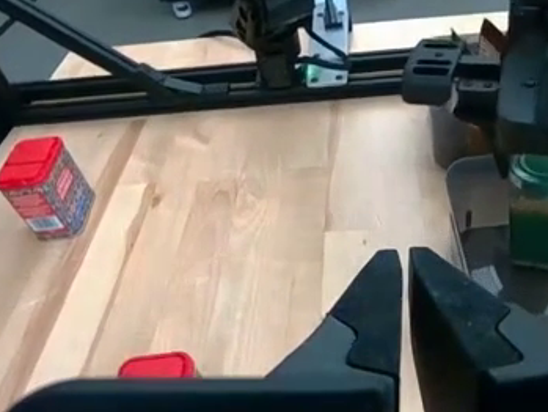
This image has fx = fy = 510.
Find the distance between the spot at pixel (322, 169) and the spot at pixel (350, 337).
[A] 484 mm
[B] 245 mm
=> A
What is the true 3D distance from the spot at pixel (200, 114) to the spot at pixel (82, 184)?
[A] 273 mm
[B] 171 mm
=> B
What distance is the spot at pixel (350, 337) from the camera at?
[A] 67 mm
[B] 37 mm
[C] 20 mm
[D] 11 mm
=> A
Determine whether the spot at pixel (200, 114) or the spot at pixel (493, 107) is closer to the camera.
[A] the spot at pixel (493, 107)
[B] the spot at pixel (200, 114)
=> A
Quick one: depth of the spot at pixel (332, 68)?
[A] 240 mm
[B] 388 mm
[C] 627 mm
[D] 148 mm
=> C
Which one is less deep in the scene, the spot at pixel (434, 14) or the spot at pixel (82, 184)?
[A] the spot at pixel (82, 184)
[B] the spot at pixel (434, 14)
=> A
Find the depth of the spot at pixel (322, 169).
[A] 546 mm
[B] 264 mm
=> A
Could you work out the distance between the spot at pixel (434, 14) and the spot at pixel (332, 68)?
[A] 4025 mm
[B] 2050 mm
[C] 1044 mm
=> B
